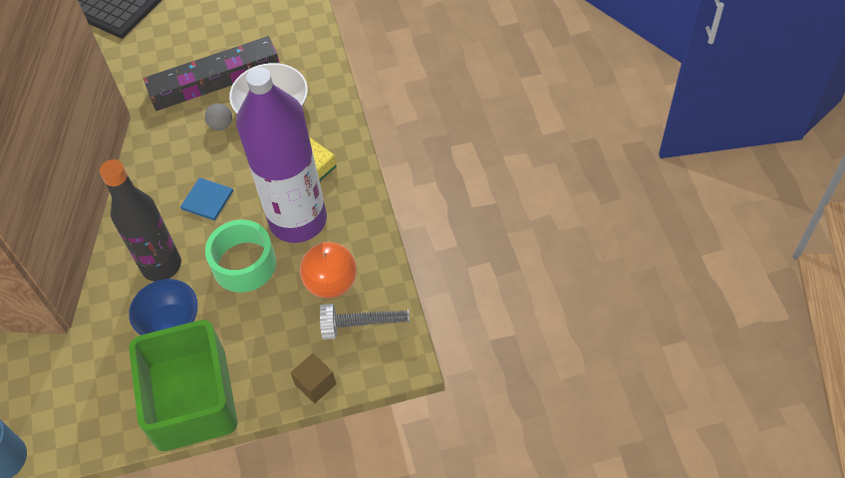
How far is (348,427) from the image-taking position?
6.516 feet

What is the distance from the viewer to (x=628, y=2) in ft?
8.111

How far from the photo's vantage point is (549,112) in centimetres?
240.2

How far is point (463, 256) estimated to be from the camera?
7.189 ft

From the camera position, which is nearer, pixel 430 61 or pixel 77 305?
pixel 77 305

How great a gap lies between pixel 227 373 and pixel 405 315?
25.0cm

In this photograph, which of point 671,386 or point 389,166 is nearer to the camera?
point 671,386

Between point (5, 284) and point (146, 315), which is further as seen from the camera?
point (146, 315)

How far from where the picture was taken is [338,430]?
6.508 feet

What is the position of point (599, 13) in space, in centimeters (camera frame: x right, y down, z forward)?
(46.0, -58.7, 257.3)

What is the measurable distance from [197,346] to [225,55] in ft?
1.706

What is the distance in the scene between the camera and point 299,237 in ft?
4.720

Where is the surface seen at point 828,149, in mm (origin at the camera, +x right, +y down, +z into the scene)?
(945, -207, 2301)

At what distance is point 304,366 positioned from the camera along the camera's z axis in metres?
1.296

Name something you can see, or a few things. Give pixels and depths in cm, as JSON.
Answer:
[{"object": "bin", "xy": [181, 385], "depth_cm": 133.0}, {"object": "tile", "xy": [206, 198], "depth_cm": 149.2}]

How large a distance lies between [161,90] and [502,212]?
91.8 cm

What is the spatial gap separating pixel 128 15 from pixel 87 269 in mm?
500

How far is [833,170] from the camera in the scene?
226.8 centimetres
